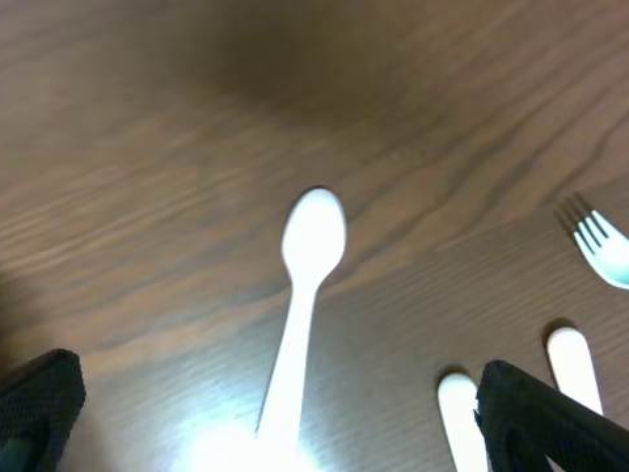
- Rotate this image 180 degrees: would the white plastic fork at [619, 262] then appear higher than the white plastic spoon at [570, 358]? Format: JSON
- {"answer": "no"}
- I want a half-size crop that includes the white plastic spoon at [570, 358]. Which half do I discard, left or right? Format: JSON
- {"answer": "left"}
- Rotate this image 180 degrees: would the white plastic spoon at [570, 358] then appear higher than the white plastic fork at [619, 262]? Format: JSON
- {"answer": "yes"}
